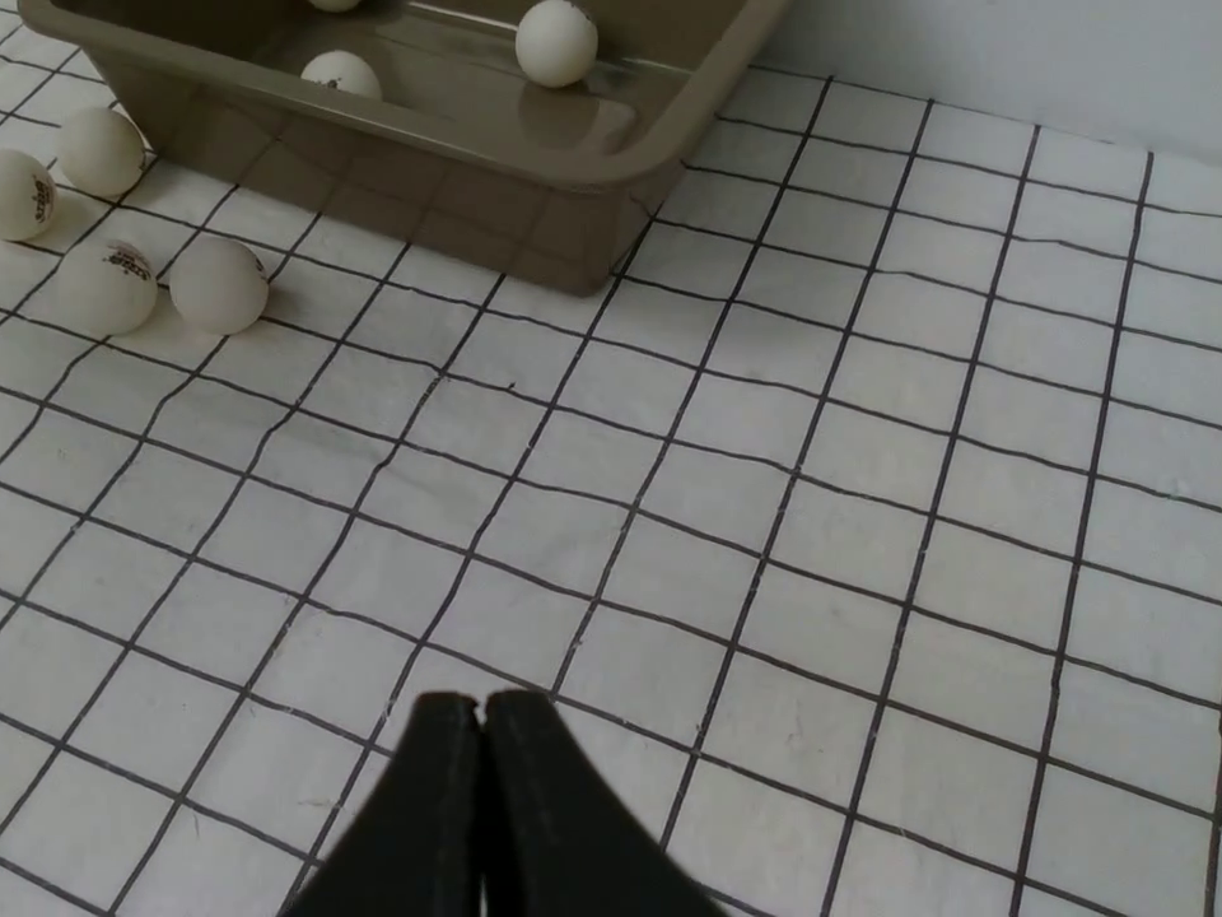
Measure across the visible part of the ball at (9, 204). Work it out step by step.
Real span ≈ 4.0 cm
Edges: (9, 150), (9, 240)
Apparent span = 240 - 150 = 90 px
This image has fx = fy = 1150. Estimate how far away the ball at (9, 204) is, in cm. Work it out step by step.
Distance = focal length * real span / apparent span = 1150 * 4.0 / 90 = 51.1 cm
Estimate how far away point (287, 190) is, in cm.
54.4
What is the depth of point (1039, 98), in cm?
54.0
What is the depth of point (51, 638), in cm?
41.9
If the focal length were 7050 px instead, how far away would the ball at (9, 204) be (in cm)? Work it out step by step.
Distance = focal length * real span / apparent span = 7050 * 4.0 / 90 = 313.3 cm
